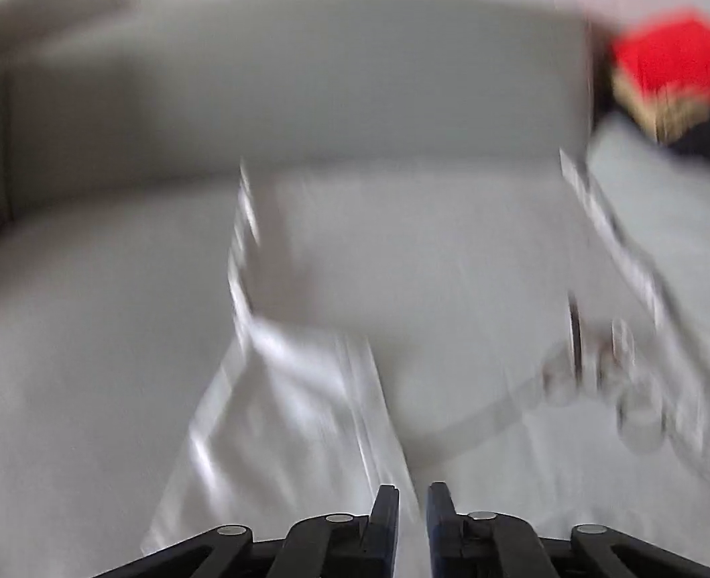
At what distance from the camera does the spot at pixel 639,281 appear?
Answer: 430 millimeters.
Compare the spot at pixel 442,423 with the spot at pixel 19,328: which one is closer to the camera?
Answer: The spot at pixel 442,423.
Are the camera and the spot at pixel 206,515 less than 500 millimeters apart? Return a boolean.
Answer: True
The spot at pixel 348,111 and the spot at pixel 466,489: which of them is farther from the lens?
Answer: The spot at pixel 348,111.
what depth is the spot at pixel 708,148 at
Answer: 491 millimeters.
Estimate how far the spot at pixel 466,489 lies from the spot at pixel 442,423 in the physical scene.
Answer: 52 millimeters.
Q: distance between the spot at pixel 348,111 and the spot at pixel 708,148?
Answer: 457 millimeters.
